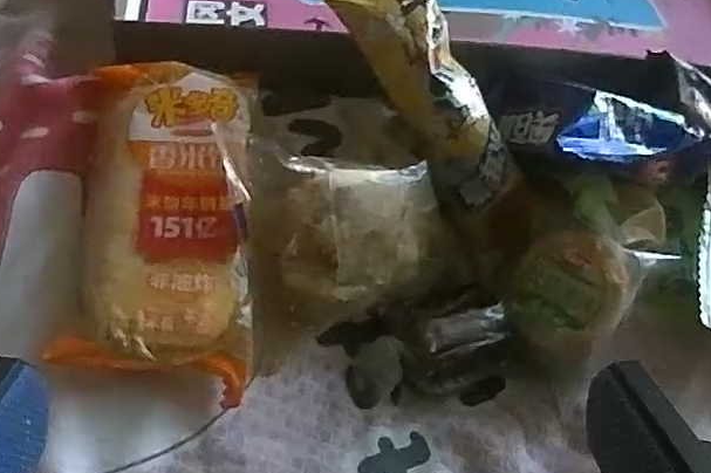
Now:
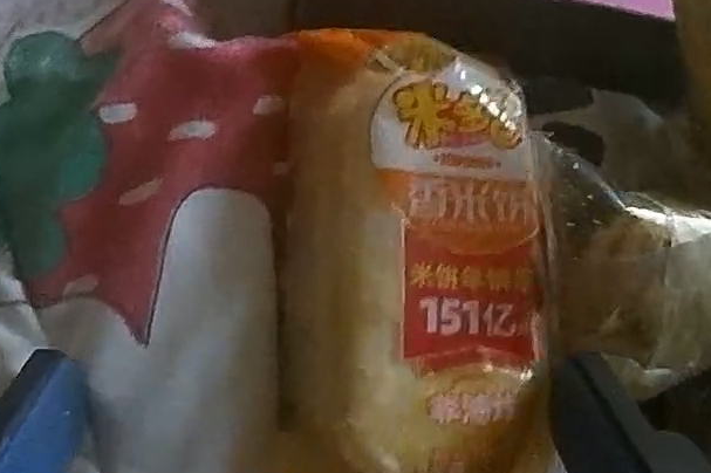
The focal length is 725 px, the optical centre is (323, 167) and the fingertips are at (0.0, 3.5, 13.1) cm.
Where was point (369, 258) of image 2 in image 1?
[120, 194]
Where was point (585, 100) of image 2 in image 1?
[325, 102]
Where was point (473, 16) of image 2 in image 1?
[244, 54]
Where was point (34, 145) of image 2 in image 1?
out of view
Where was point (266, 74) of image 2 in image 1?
[81, 96]
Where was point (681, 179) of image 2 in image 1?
[392, 153]
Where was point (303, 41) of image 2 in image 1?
[101, 74]
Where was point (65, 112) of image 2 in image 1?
out of view
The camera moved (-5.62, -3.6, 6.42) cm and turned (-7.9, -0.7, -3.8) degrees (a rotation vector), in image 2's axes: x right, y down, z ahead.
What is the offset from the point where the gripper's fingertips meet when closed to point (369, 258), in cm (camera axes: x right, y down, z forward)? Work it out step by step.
In image 1: (120, 194)
Lens distortion: small
Corrected for the turn = (120, 194) rotated by (7.9, 0.7, 3.8) degrees = (130, 81)
Parallax in x = 130 - 369 = -239 px
Pixels from centre = 130 - 323 = -193 px
Depth = (focal length * move right - pixels from centre * move ahead) / parallax = (725 * (-5.62) - (-193) * 6.42) / (-239) = (-4074.5 - (-1239.06)) / (-239) = -2835.44 / (-239) = 11.9 cm
Right of the camera = (x - centre x) * depth / focal length = (369 - 323) * 11.9 / 725 = 0.8 cm
Down from the camera = (y - centre y) * depth / focal length = (258 - 167) * 11.9 / 725 = 1.5 cm
Offset = (right, down, depth) - fingertips = (0.8, 1.5, 11.9) - (0.0, 3.5, 13.1) = (0.8, -2.0, -1.2) cm
Would the fingertips close on that exact spot? no
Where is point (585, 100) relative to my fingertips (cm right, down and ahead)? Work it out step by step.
In image 1: (325, 102)
Lens distortion: small
Corrected for the turn = (325, 102) rotated by (7.9, 0.7, 3.8) degrees = (342, 0)
Parallax in x = 342 - 585 = -243 px
Pixels from centre = 342 - 323 = 19 px
Depth = (focal length * move right - pixels from centre * move ahead) / parallax = (725 * (-5.62) - 19 * 6.42) / (-243) = (-4074.5 - 121.98) / (-243) = -4196.48 / (-243) = 17.3 cm
Right of the camera: about 6.5 cm
Down from the camera: about -1.7 cm
Offset = (right, down, depth) - fingertips = (6.5, -1.7, 17.3) - (0.0, 3.5, 13.1) = (6.5, -5.2, 4.2) cm
Would the fingertips close on that exact spot? no
